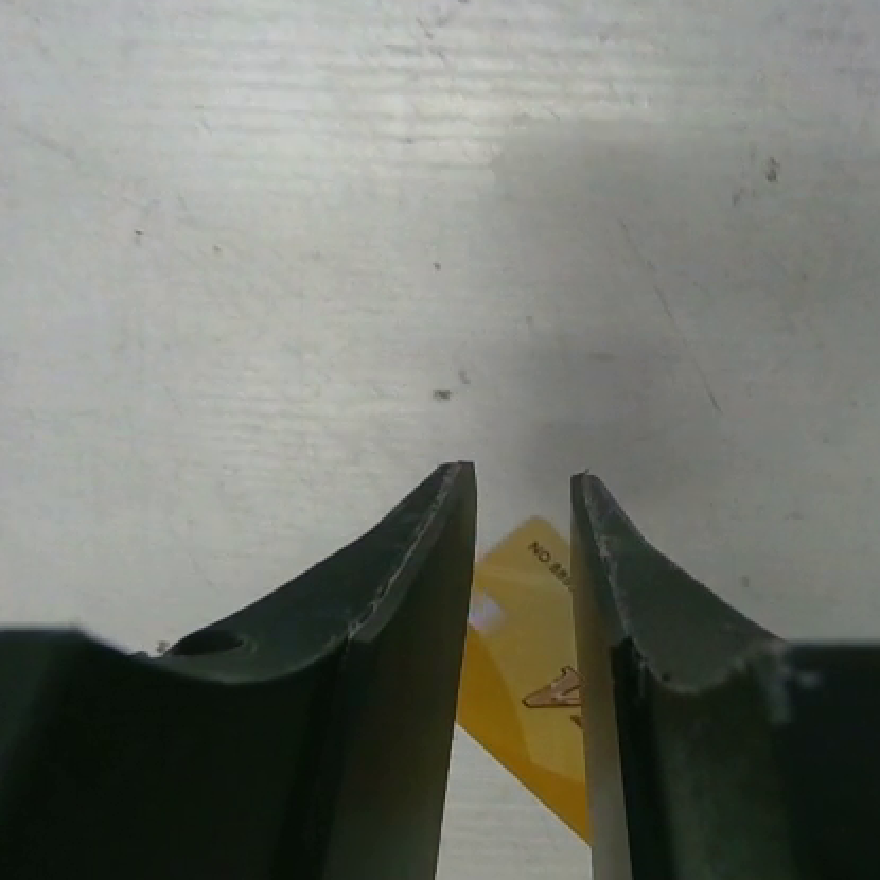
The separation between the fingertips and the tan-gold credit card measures 78 mm.
